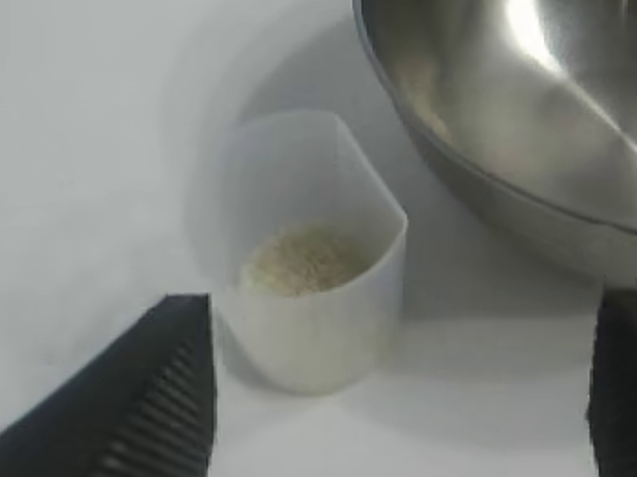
The surface at (380, 194) and the surface at (117, 397) differ in depth, and the closer of them is the surface at (117, 397).
A string stretched from the surface at (238, 178) to the surface at (347, 454) would measure 5 inches.
Of the surface at (205, 4) and the surface at (342, 353), the one sitting further away is the surface at (205, 4).
Of the surface at (238, 178) and the surface at (347, 454), the one farther from the camera is the surface at (238, 178).
The image puts the surface at (210, 260) at a depth of 15 inches.
The distance of the surface at (342, 353) from the surface at (117, 397) is about 9 inches.
